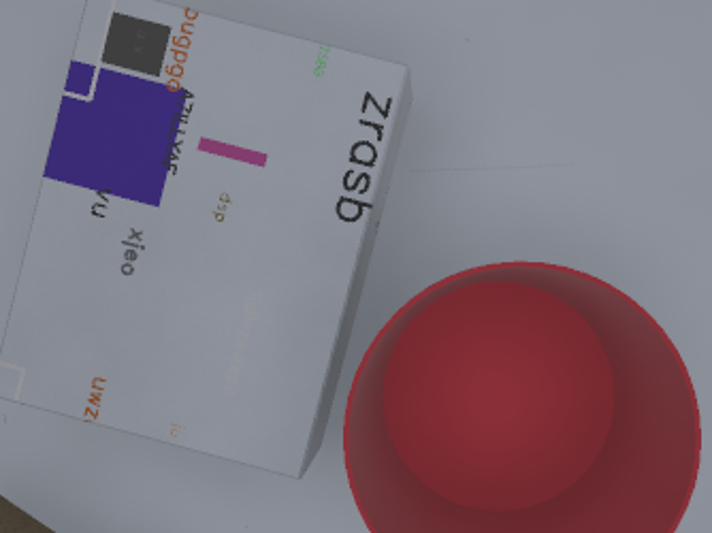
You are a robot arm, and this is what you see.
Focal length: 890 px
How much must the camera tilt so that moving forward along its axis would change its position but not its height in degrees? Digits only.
85
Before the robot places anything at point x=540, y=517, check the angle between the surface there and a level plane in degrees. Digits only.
82
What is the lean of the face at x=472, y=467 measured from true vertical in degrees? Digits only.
90
